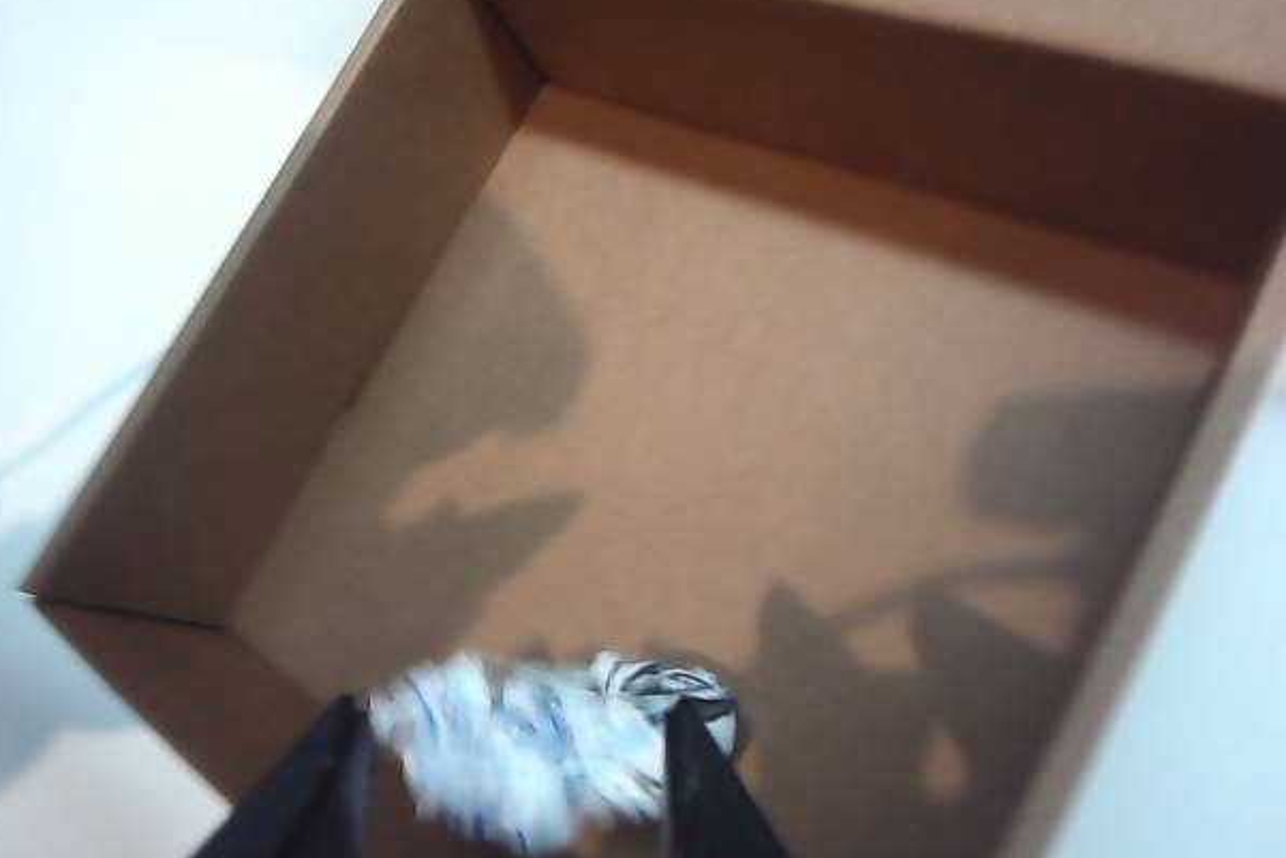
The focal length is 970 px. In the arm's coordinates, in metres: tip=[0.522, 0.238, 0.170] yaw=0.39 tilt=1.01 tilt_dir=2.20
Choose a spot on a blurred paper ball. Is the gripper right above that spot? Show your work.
Blurred paper ball: at (527, 749)
Spot straight below the gripper: (792, 768)
Offset right in the image ≈ -0.050 m
Offset up in the image ≈ 0.003 m
Image right, in the arm's axes = (cos(yaw), sin(yaw)) = (cos(0.39), sin(0.39)) = (0.925, 0.380)
Image up, in the arm's axes = (-sin(yaw), cos(yaw)) = (-0.380, 0.925)
Move = offset right × image right + offset up × image up = -0.050 × (0.925, 0.380) + 0.003 × (-0.380, 0.925) = (-0.047, -0.016) m
Goal = tip + move = (0.522, 0.238) + (-0.047, -0.016) = (0.475, 0.222) m
Distance to move = √((-0.047)² + (-0.016)²) = 0.050 m
Lined up (within 0.02 m)? 0.050 ≥ 0.02, so no
